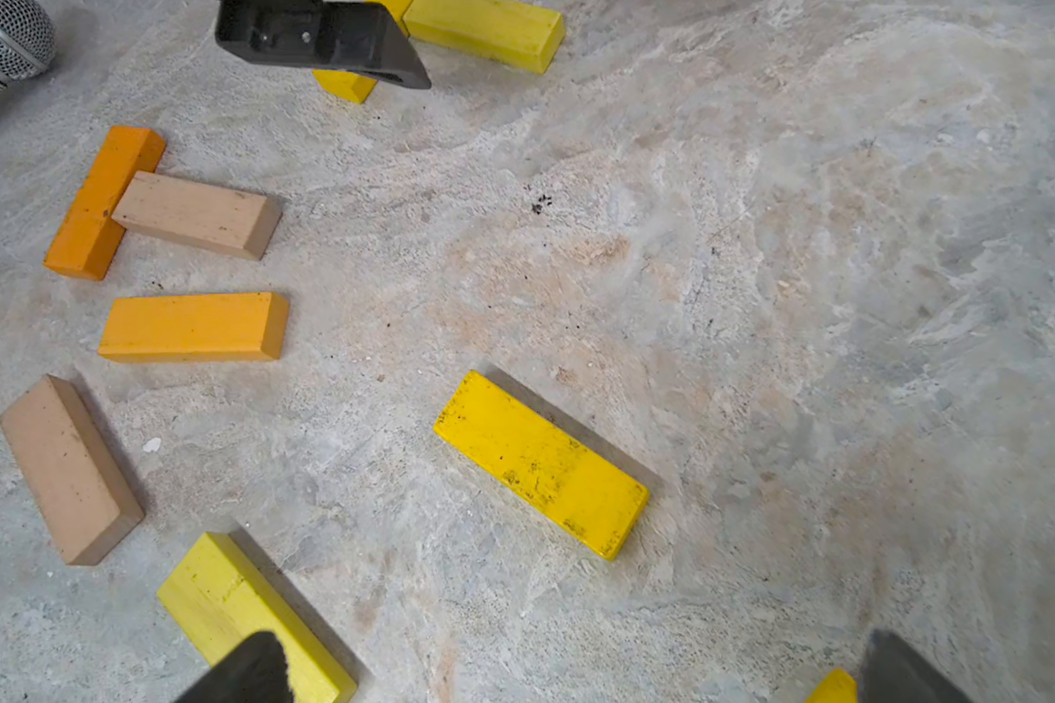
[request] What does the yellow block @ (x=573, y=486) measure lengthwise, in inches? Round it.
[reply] 4 in
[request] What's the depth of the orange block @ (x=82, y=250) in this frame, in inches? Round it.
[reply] 13 in
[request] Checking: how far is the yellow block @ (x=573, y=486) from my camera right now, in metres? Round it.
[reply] 0.25 m
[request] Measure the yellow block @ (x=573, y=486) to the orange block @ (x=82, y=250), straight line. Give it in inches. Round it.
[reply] 12 in
